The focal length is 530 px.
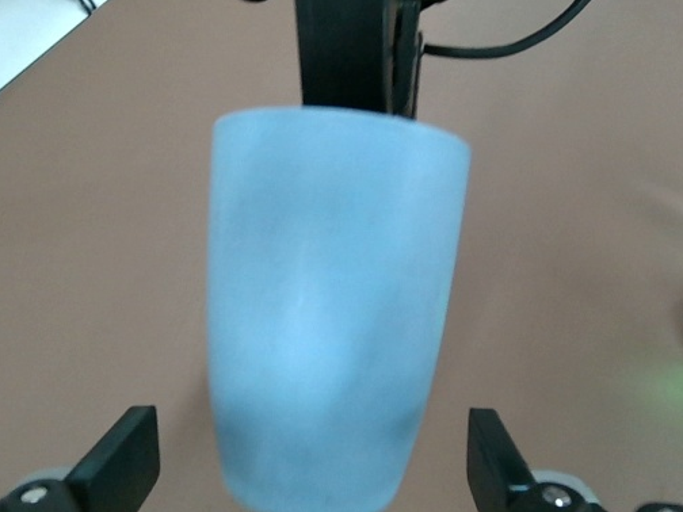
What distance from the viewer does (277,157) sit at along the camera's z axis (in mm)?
161

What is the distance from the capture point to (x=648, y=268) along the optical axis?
0.72m

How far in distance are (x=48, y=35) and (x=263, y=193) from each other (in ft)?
2.35

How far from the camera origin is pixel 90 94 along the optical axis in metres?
0.69

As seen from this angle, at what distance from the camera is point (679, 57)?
0.88 meters

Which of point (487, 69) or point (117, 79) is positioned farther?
point (487, 69)

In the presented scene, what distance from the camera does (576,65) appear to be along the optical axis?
2.735ft

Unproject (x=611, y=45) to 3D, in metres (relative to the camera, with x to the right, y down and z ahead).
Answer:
(0.454, -0.354, 0.862)

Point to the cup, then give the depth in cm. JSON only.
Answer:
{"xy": [328, 343], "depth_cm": 16.4}

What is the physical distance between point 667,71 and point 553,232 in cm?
40.5

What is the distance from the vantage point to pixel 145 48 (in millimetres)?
725

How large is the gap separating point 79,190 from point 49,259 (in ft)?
0.30

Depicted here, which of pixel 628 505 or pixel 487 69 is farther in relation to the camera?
pixel 487 69

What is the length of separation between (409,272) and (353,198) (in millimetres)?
31

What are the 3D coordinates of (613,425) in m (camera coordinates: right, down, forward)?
(0.328, 0.205, 0.633)

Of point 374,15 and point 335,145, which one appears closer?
point 335,145

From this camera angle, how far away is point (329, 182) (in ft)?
0.52

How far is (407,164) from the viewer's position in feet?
0.52
